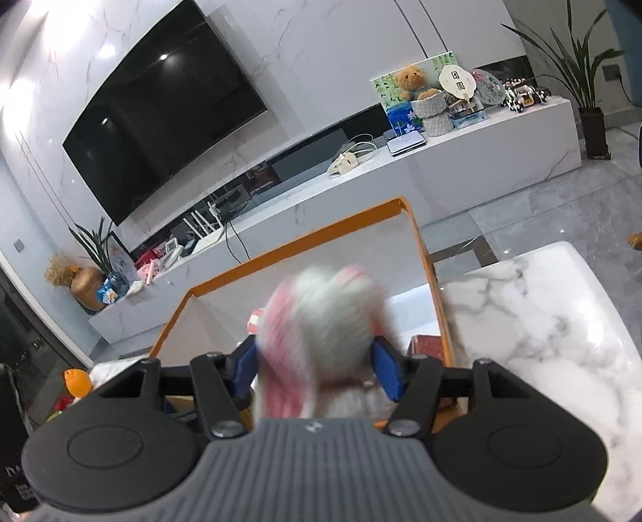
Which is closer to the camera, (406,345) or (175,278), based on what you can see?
(406,345)

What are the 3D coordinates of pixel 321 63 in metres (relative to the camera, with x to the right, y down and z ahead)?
(0.023, -0.863, 1.043)

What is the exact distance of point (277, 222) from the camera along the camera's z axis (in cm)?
124.3

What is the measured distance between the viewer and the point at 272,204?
134.2 cm

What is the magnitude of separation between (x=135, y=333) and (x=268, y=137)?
5.560 feet

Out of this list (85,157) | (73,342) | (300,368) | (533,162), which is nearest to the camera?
(300,368)

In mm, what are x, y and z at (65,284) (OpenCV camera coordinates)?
(-2032, 114, 1802)

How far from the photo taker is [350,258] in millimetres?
315

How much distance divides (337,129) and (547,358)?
4.236 ft

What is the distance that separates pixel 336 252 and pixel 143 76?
1393mm

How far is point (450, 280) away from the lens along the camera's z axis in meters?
0.317

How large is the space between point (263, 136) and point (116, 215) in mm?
1027

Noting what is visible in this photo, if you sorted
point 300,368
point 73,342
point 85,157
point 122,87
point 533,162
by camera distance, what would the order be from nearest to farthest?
point 300,368
point 533,162
point 122,87
point 85,157
point 73,342

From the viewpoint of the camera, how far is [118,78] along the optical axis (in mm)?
1008

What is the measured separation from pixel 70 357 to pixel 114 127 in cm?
209.9

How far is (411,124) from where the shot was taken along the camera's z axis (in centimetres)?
113.0

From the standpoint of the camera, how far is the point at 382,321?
12.6 cm

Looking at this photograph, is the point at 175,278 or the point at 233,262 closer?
the point at 233,262

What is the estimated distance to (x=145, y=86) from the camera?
104.2 cm

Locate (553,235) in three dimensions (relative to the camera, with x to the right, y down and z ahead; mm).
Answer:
(769, -114, 743)

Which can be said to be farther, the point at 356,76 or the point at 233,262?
the point at 233,262

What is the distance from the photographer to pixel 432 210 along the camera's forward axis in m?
1.117

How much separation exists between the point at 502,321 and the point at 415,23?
1.254 meters
